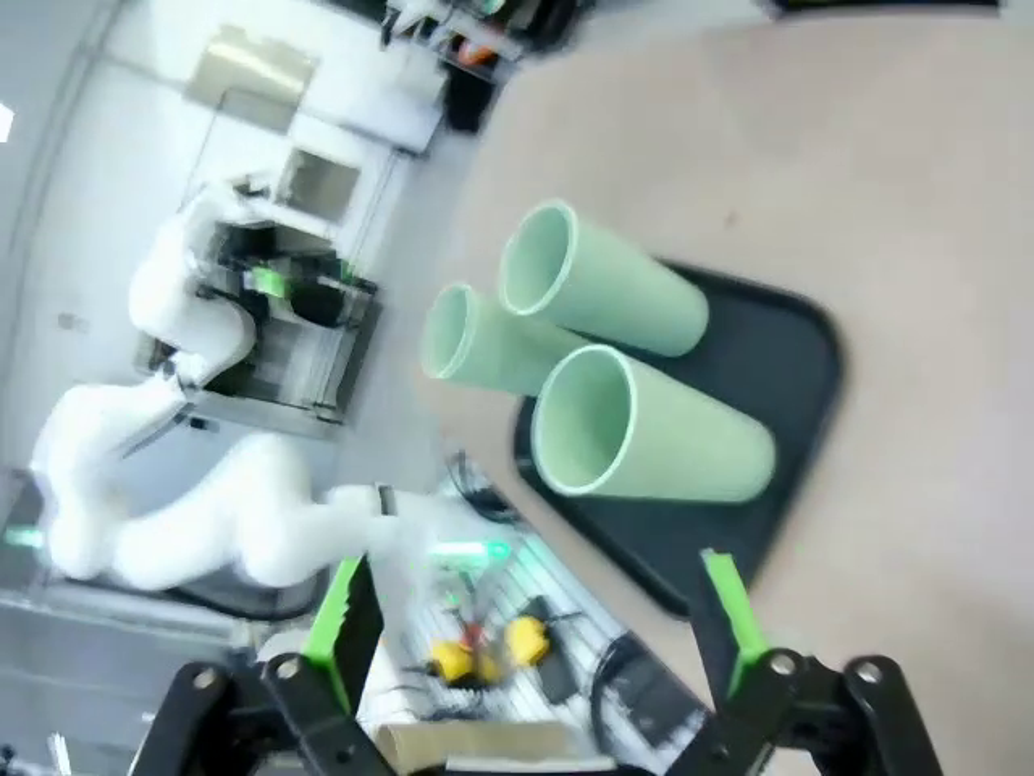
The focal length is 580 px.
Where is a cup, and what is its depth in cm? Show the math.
Pixel: (695, 448)
Edges: (651, 497), (656, 371)
Apparent size = sqrt((656 - 651)^2 + (497 - 371)^2) = 126 px
True size: about 7.6 cm
Depth = focal length * true size / apparent size = 580 * 7.6 / 126 = 35.0 cm
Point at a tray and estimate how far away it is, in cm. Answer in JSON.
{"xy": [766, 356], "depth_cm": 41.6}
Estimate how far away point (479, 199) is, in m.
0.884
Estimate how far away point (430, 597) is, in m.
0.914
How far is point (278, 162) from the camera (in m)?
3.477
